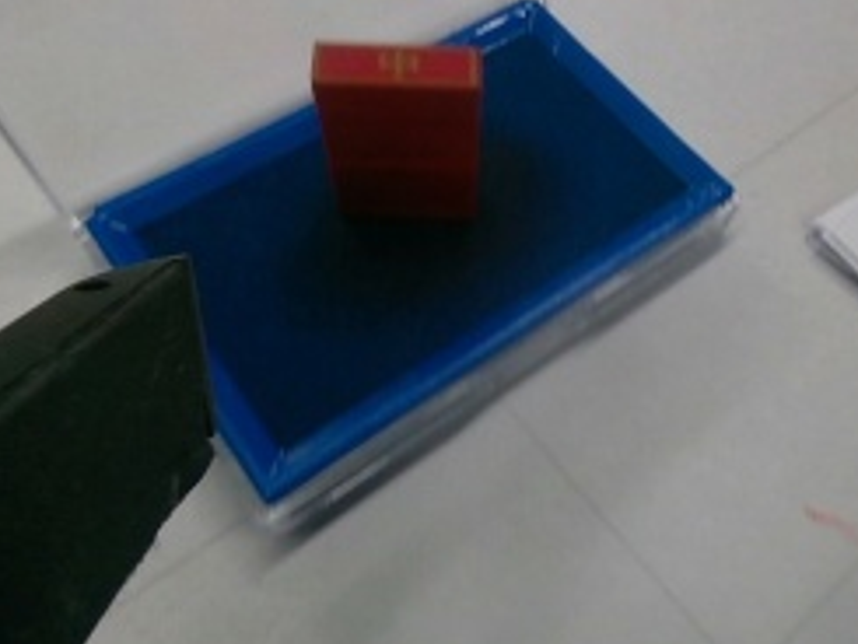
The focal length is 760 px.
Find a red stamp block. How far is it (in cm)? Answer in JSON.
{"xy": [393, 127], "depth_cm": 15.3}
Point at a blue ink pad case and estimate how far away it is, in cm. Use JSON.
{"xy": [404, 306], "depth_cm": 17.0}
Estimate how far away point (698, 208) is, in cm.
18.7
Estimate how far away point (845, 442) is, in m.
0.180
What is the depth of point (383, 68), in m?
0.144
